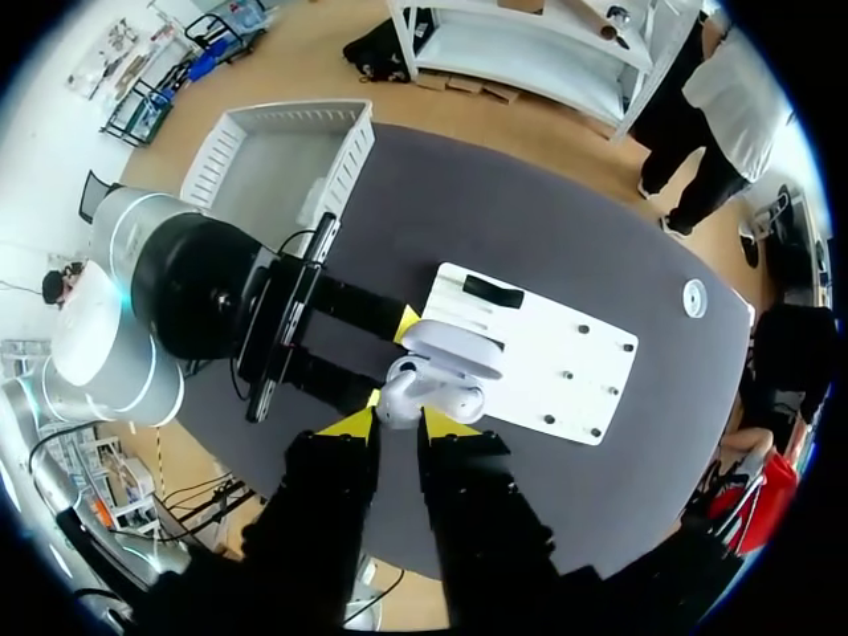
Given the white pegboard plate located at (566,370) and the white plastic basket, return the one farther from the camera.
white plastic basket

